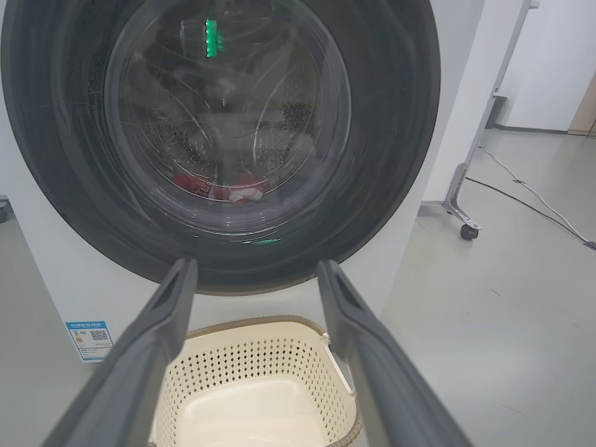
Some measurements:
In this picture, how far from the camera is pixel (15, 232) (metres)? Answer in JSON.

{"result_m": 0.808}

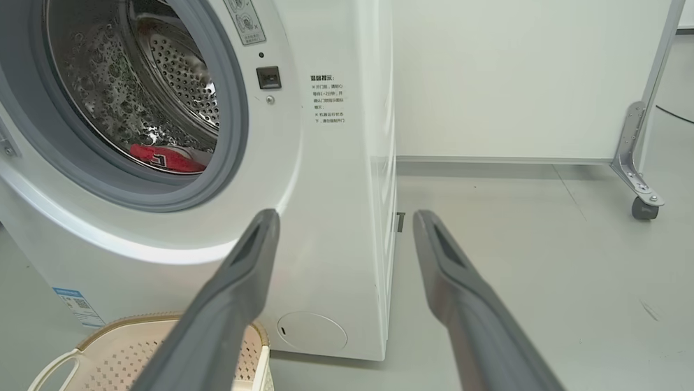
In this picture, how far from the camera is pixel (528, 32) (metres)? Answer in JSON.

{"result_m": 0.733}

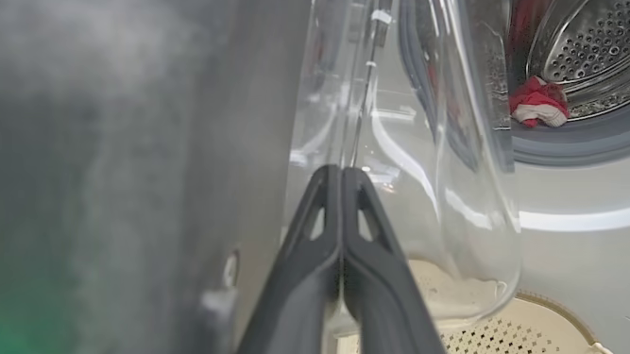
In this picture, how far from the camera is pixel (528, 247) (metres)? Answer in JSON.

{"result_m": 0.511}

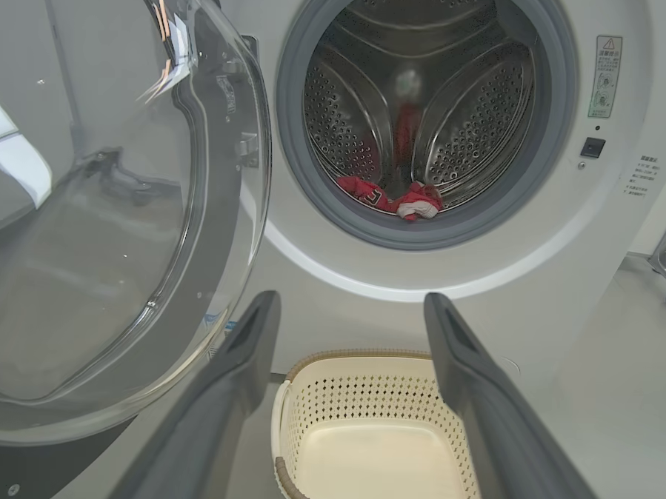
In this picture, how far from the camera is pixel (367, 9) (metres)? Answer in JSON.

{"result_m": 0.592}

